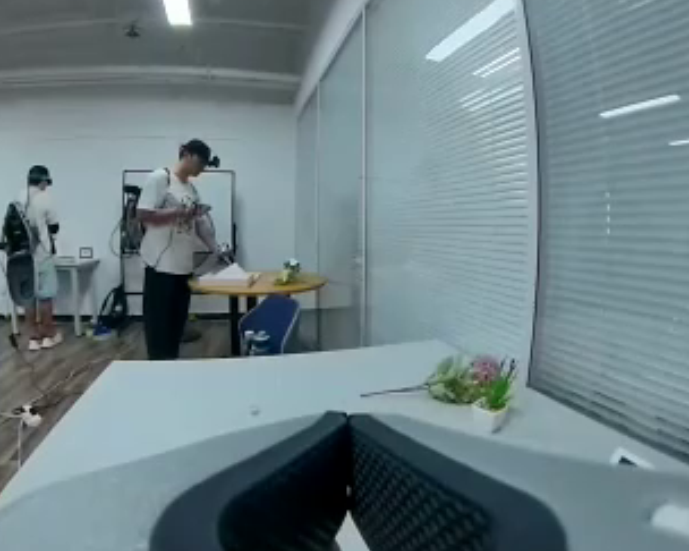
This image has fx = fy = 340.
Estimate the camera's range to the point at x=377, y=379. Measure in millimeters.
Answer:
Around 830 millimeters.
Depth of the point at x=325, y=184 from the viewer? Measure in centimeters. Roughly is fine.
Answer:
About 254 centimeters.
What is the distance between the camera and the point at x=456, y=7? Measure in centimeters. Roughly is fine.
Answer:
Close to 90 centimeters.
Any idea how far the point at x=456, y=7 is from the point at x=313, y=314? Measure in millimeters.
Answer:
Close to 2594 millimeters.
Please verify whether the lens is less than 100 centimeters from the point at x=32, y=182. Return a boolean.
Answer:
False
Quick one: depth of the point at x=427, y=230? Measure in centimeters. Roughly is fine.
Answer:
The point at x=427, y=230 sits about 119 centimeters away.
